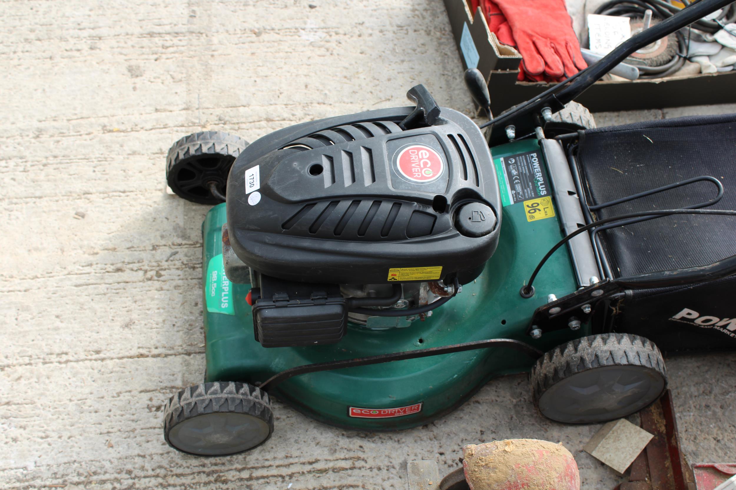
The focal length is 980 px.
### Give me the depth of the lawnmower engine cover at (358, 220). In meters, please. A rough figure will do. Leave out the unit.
1.15

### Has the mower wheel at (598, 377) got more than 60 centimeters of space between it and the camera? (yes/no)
Yes.

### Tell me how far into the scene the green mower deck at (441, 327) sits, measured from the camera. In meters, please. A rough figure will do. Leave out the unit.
1.40

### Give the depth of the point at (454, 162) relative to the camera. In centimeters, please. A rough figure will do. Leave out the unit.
119

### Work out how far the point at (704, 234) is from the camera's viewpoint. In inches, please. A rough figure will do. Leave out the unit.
53

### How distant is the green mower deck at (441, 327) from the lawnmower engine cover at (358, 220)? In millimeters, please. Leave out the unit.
307

